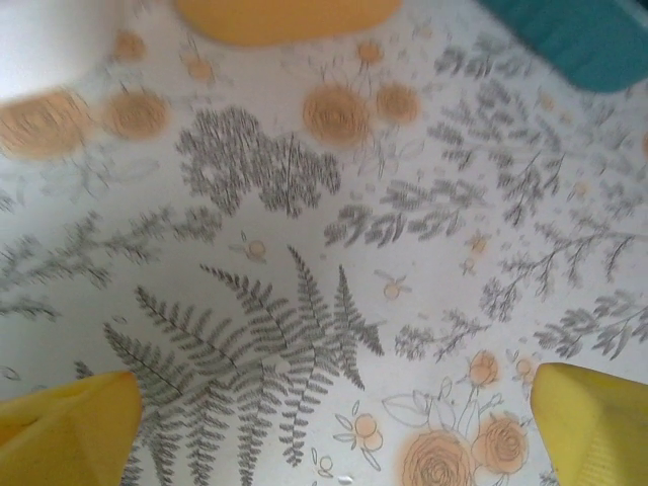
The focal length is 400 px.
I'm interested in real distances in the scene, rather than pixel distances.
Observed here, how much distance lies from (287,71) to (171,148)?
0.081 metres

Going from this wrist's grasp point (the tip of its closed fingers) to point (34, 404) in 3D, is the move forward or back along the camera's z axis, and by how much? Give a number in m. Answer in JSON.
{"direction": "back", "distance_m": 0.019}

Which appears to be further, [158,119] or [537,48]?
[537,48]

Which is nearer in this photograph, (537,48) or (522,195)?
(522,195)

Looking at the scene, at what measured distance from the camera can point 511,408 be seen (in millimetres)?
210

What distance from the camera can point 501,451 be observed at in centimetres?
20.2

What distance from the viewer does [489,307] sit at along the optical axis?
0.222 meters

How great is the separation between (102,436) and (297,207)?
14.2 cm

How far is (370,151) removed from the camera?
0.746 feet

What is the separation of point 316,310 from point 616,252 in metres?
0.209

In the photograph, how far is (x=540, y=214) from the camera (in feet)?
0.820

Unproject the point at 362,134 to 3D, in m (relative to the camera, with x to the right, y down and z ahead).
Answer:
(0.021, -0.064, 0.229)

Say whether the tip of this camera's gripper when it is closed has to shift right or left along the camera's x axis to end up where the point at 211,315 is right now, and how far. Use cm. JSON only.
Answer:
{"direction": "left", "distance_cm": 5.5}

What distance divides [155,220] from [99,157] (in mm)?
40

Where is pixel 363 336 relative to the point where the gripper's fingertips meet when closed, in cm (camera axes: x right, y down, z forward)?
(1.6, 1.2, 10.4)

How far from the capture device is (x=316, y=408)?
183mm

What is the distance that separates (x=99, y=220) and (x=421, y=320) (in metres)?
0.165

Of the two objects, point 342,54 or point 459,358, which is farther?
point 342,54

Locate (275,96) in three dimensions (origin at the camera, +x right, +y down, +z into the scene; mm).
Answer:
(-29, -82, 220)

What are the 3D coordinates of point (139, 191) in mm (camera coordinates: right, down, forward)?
(-89, -25, 186)

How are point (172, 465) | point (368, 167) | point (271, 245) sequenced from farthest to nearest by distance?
point (368, 167), point (271, 245), point (172, 465)

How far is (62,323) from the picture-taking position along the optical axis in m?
0.164

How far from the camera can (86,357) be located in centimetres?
16.3

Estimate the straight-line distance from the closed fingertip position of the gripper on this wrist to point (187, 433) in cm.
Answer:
10.5

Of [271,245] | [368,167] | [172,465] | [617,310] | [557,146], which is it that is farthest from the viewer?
[557,146]

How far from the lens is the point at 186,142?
199 millimetres

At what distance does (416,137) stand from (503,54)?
10.8 centimetres
